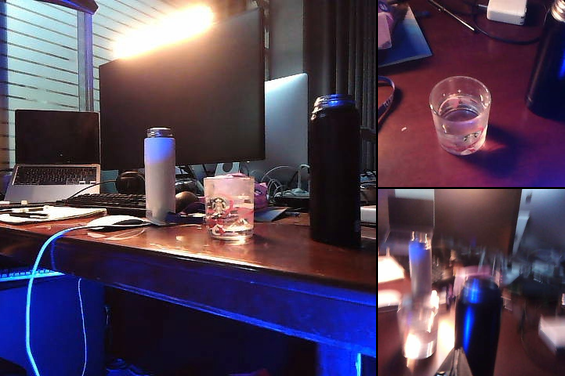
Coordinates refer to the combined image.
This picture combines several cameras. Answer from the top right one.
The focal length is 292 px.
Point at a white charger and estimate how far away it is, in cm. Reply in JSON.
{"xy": [505, 5], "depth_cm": 59.9}
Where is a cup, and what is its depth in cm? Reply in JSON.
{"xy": [460, 116], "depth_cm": 43.1}
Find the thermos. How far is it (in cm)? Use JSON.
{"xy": [560, 52], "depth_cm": 37.8}
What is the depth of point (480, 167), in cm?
42.5
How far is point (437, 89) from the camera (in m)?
0.385
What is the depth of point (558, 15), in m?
0.344
